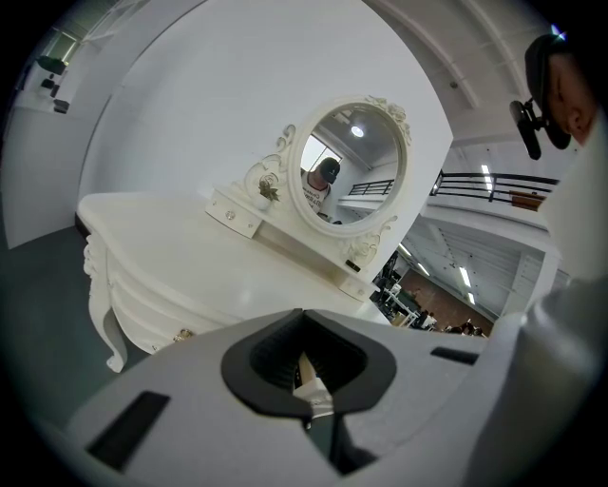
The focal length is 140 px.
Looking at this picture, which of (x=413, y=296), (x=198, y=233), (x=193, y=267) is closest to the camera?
(x=193, y=267)

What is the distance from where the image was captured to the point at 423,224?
277.0 centimetres

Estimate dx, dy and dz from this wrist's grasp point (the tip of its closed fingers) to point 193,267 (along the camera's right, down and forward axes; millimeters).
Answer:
(-184, -10, 83)

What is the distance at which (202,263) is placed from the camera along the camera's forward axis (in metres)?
0.217

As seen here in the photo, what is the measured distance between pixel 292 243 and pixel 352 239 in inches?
10.55

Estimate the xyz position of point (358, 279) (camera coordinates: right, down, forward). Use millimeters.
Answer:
(212, 149, 523)

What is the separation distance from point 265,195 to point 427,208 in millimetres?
3387

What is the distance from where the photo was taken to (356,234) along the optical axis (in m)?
0.595

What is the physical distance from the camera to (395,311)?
424.6 centimetres

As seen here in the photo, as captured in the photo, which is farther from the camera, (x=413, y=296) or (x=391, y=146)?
(x=413, y=296)

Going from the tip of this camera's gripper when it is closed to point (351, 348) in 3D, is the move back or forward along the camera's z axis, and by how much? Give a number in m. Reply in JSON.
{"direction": "back", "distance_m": 0.049}

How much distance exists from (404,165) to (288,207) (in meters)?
0.582

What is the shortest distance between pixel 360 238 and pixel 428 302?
5928 millimetres

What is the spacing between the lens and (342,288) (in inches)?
21.28

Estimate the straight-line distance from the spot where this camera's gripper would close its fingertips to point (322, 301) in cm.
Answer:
30.1

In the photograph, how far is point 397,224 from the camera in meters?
0.633

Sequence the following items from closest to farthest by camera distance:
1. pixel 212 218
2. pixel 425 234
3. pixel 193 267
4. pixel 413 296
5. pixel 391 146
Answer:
1. pixel 193 267
2. pixel 212 218
3. pixel 391 146
4. pixel 425 234
5. pixel 413 296

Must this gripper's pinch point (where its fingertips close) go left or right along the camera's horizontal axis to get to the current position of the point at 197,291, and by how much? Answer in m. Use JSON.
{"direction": "left", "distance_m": 0.154}

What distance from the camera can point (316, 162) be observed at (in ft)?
1.679

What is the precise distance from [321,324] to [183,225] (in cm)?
34.4

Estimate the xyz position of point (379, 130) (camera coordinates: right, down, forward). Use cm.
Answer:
(34.4, -50.1, 51.0)

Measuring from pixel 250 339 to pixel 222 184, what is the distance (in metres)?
0.541

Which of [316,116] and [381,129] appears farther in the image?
[381,129]

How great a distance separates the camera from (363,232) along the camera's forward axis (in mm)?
598

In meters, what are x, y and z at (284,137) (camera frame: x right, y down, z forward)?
(-0.069, -0.371, 0.445)

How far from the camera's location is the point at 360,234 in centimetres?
59.8

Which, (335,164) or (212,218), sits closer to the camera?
(212,218)
